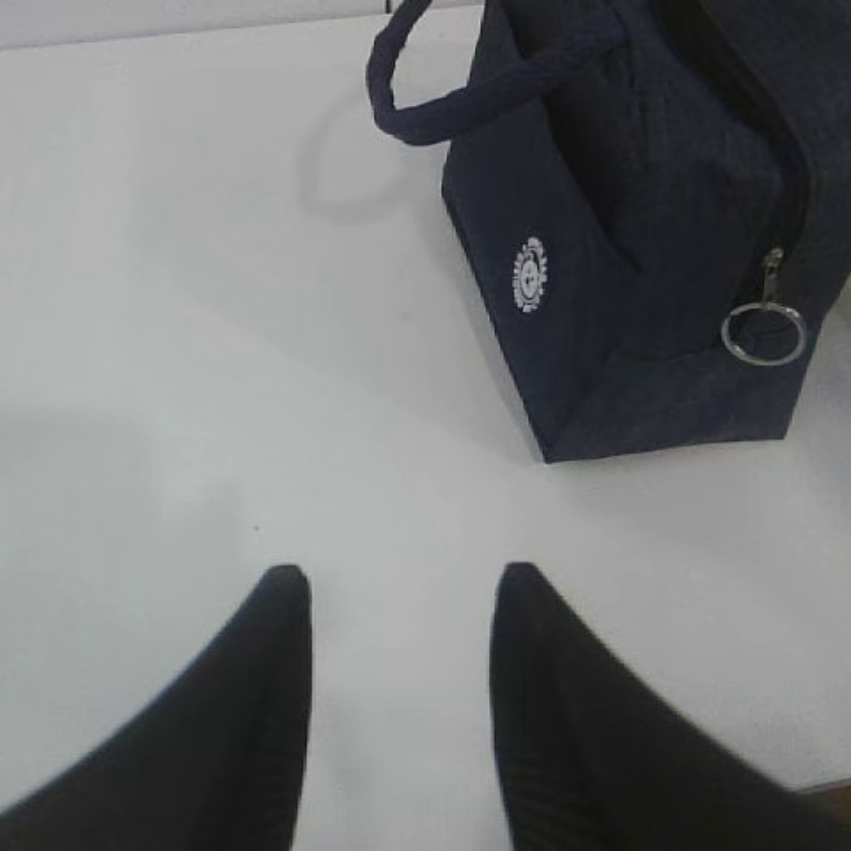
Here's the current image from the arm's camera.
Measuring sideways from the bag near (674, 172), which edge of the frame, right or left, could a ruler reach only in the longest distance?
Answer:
left
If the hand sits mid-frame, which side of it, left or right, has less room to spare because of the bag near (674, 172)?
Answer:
right
